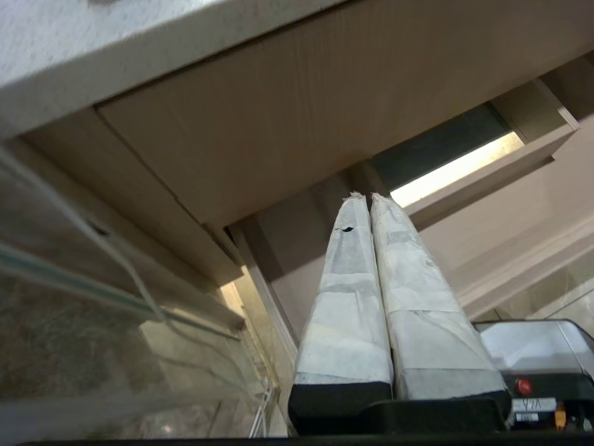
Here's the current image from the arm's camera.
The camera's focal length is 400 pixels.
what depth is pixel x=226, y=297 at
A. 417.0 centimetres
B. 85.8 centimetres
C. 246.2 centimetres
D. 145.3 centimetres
B.
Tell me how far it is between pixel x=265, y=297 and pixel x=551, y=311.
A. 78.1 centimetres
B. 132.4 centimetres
A.
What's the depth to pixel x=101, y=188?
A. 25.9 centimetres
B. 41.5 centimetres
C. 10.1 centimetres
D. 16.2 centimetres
B.
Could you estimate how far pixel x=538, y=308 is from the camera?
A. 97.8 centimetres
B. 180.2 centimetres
A.
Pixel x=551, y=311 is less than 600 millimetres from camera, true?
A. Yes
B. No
B.
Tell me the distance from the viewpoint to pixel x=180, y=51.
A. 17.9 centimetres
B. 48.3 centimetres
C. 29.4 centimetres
C.
